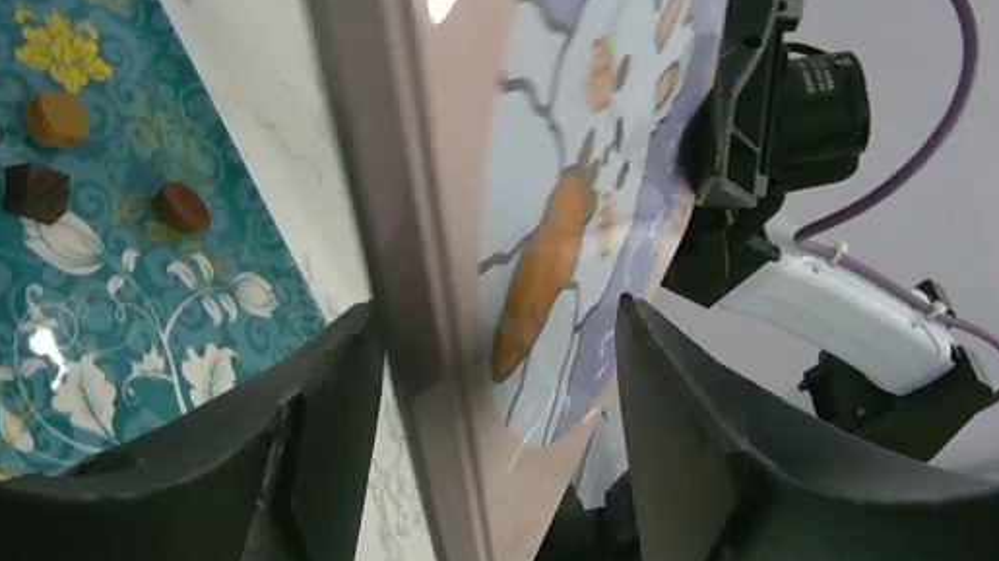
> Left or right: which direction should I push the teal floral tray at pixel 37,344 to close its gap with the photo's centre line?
right
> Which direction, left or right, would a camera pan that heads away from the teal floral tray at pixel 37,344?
right
